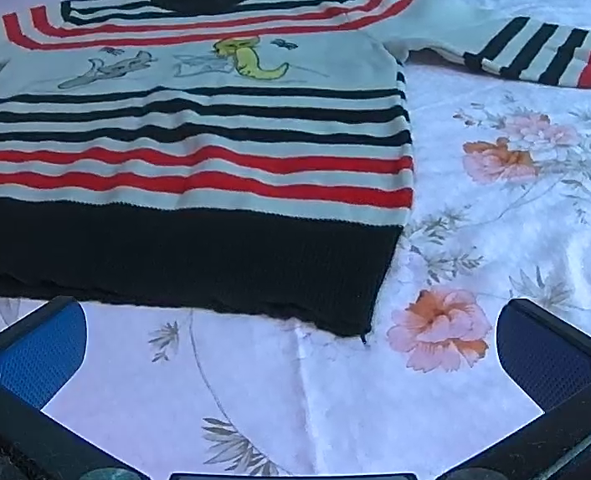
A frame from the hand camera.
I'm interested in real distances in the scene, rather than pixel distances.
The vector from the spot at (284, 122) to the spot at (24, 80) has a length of 28.1 centimeters.
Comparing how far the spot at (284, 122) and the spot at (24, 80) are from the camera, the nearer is the spot at (284, 122).
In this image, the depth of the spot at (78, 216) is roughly 40.5 centimeters.
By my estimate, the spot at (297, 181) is 42.9 centimeters from the camera.
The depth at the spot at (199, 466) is 27.0 centimeters.
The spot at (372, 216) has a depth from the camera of 39.6 centimeters.
